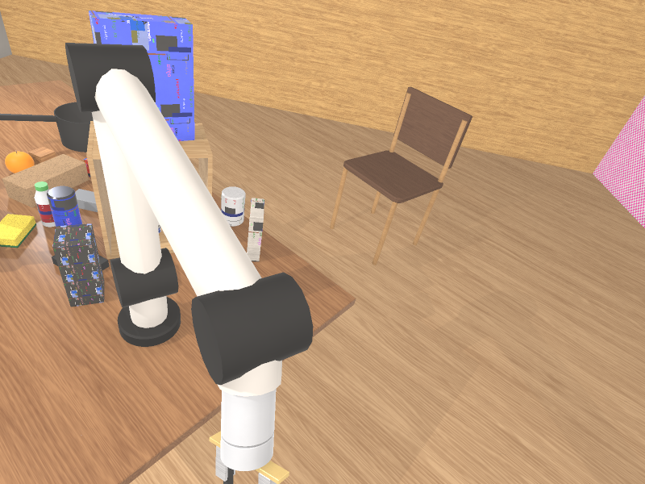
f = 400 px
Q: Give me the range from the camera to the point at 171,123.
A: 99.9 cm
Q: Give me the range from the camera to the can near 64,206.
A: 109.6 cm
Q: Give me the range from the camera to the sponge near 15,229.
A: 108.5 cm
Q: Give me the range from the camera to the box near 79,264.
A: 89.6 cm
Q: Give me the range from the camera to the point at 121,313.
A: 93.1 cm
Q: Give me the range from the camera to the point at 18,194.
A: 120.0 cm
